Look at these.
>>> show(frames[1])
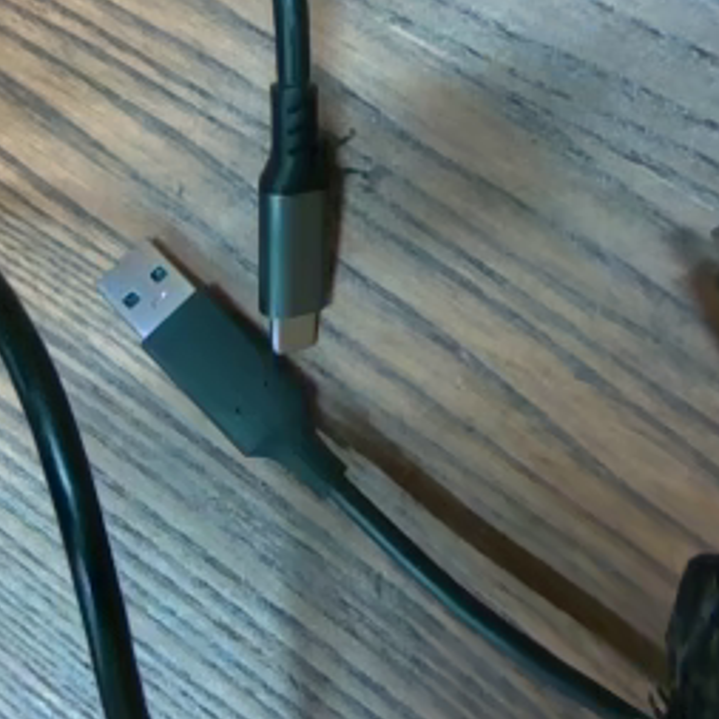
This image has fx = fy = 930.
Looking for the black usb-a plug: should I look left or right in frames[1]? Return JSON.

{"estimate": "left"}

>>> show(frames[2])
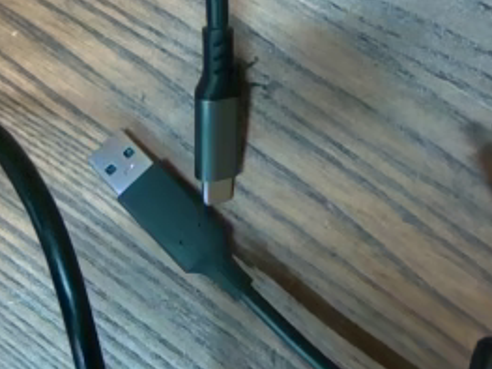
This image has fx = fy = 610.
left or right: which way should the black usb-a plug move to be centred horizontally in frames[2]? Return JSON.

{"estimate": "right"}

